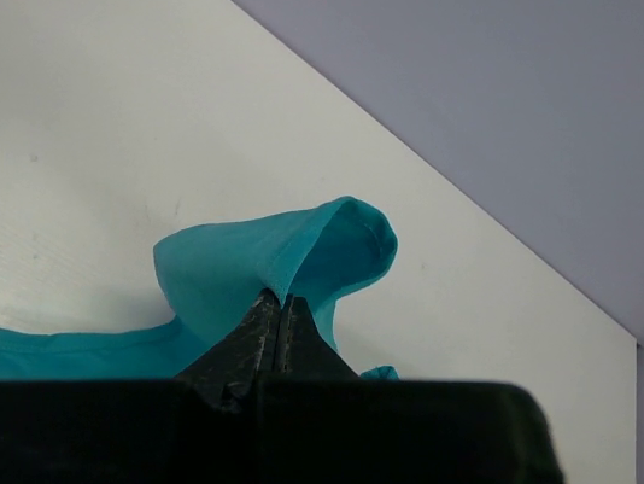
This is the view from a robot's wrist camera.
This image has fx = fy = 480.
In this image, the depth of the spot at pixel (590, 467) is roughly 698mm.
In this photo, of the spot at pixel (139, 68) and the spot at pixel (103, 291), the more distant one is the spot at pixel (139, 68).
The estimated depth of the spot at pixel (558, 51) from the camera is 474mm.
Between the spot at pixel (426, 50) and the spot at pixel (612, 0), the lens is nearest to the spot at pixel (612, 0).
